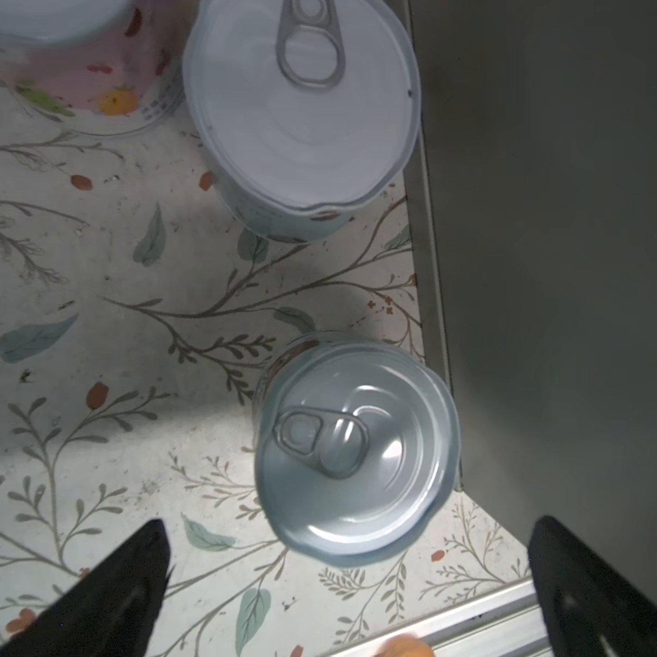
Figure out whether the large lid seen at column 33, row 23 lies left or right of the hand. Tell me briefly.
It's left for the large lid seen at column 33, row 23.

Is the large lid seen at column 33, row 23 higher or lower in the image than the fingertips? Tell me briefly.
In the image, the large lid seen at column 33, row 23 appears higher than the fingertips.

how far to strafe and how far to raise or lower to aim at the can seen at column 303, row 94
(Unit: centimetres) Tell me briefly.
1.3 centimeters to the left and 9.7 centimeters up, roughly.

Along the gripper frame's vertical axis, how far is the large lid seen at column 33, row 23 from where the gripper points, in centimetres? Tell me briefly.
That's 11.2 centimeters up, gripper frame.

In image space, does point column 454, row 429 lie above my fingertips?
Yes.

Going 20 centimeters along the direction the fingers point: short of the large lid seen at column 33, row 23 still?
No

